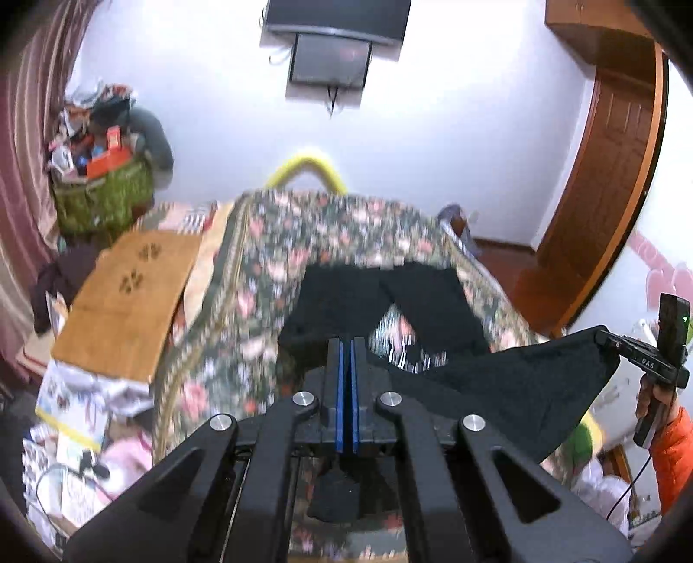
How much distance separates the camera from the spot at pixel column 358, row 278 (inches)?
20.3 inches
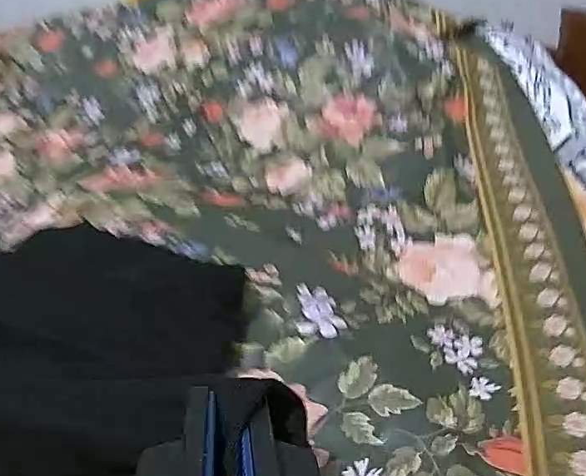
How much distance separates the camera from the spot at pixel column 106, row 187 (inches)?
12.5 inches
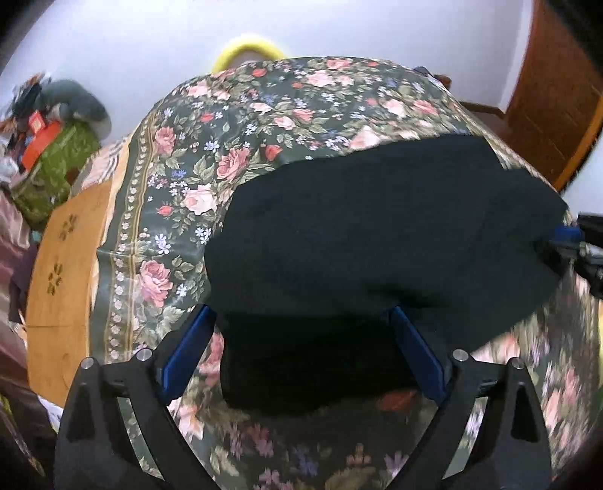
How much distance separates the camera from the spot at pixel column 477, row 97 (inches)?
48.4 inches
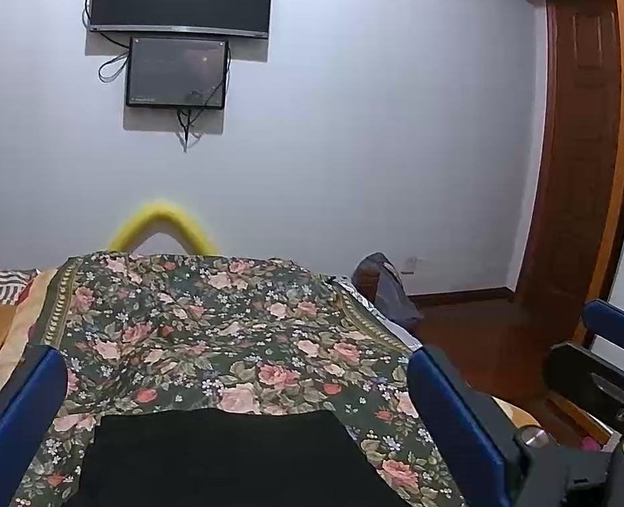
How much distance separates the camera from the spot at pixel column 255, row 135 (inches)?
66.5 inches
